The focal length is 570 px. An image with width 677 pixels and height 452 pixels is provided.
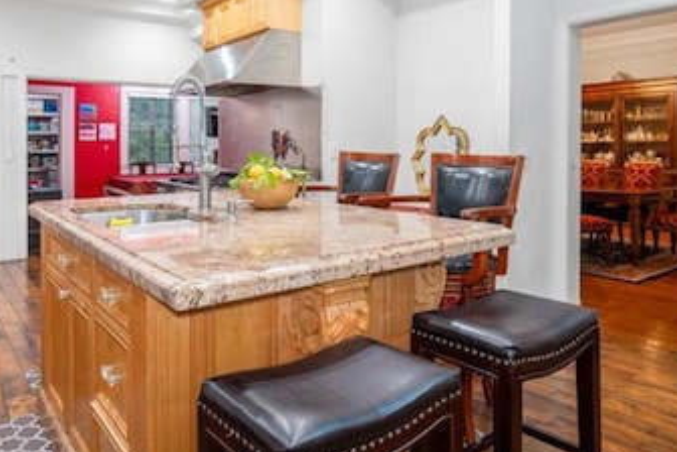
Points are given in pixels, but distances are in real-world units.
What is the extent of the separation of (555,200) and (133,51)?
4.80 metres

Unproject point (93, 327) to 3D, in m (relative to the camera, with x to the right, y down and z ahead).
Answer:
(-0.73, 0.30, 1.68)

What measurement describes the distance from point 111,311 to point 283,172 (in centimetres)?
97

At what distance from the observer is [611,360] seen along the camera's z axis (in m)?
3.33

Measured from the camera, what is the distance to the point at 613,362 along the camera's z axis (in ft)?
10.8

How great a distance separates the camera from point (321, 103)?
14.8ft

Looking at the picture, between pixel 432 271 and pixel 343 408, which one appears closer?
pixel 343 408

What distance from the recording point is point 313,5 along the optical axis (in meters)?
4.40

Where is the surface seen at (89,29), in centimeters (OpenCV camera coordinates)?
(-277, -218, 583)

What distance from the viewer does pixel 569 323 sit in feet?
5.14

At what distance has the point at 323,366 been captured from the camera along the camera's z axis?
4.12 ft

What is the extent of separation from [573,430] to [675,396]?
0.71m

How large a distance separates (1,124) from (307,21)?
341 cm

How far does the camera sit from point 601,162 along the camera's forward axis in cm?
720

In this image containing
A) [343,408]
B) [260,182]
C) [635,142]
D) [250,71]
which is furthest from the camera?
[635,142]

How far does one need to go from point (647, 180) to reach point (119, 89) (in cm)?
640

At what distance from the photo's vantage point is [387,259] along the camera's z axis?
147 centimetres

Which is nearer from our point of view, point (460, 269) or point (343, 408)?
point (343, 408)

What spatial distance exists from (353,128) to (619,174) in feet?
11.6

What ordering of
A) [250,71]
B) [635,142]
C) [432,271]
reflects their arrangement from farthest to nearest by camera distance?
1. [635,142]
2. [250,71]
3. [432,271]

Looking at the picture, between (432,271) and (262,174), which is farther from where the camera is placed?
(262,174)

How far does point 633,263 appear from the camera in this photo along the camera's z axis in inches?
229

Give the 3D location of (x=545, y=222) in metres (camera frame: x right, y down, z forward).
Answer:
(1.31, -0.04, 3.82)
